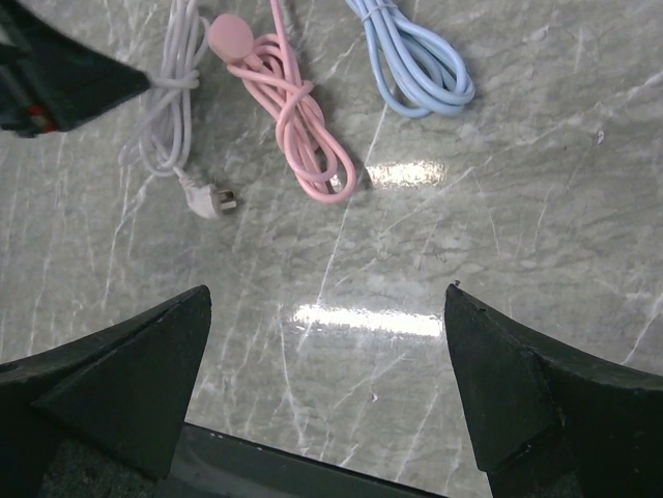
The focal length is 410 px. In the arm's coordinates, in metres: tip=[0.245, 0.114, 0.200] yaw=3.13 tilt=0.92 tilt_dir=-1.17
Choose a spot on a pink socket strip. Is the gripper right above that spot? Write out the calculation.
Pink socket strip: pixel (263, 61)
Where the gripper would land: (449, 259)
Gap right in the image: about -0.165 m
Gap up in the image: about 0.174 m
Image right, in the arm's axes = (cos(yaw), sin(yaw)) = (cos(3.13), sin(3.13)) = (-1.000, 0.012)
Image up, in the arm's axes = (-sin(yaw), cos(yaw)) = (-0.012, -1.000)
Move = gap right * image right + gap up * image up = -0.165 * (-1.000, 0.012) + 0.174 * (-0.012, -1.000) = (0.163, -0.176) m
Goal = tip + move = (0.245, 0.114) + (0.163, -0.176) = (0.408, -0.062) m
Length of the move = sqrt(0.163^2 + (-0.176)^2) = 0.240 m
Lined up (within 0.02 m)? 0.240 >= 0.02, so no
